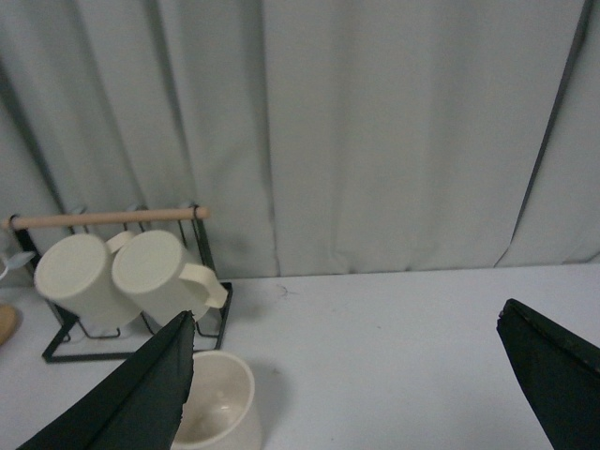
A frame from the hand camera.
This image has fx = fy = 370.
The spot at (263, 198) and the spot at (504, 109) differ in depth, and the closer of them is the spot at (504, 109).
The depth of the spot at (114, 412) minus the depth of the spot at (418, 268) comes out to -53 cm.
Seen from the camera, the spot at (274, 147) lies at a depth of 44 cm.
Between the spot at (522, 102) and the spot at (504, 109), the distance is 2 cm.
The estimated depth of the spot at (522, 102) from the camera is 41 cm.
